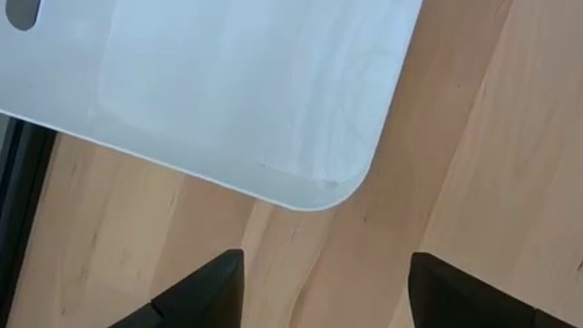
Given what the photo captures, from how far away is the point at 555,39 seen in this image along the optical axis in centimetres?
21.7

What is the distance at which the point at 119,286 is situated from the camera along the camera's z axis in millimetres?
274

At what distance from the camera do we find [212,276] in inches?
3.43

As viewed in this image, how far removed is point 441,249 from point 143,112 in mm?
190

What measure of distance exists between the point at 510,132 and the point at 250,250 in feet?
0.500

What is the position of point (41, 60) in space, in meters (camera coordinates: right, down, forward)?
(-0.133, -0.055, 0.234)

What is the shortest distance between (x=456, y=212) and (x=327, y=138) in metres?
0.078

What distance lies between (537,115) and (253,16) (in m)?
0.159

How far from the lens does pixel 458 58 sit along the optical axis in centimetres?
22.8

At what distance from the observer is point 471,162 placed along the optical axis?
224 millimetres

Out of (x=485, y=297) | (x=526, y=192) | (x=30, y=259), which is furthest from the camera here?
(x=30, y=259)

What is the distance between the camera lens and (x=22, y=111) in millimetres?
212

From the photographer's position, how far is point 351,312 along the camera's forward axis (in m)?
0.236

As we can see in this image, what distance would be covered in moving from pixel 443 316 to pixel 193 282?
4.9cm

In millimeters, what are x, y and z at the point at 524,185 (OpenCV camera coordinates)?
(116, 11, 218)

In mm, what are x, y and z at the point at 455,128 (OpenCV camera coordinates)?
(84, -18, 227)

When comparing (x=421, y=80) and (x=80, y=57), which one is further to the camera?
(x=80, y=57)

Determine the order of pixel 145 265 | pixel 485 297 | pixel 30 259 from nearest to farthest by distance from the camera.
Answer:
pixel 485 297 < pixel 145 265 < pixel 30 259

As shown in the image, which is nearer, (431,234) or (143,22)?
(431,234)

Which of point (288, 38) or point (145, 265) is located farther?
point (145, 265)

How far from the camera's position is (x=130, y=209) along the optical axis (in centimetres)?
27.3

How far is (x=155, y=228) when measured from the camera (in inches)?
10.56

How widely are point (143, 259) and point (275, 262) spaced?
0.087 m
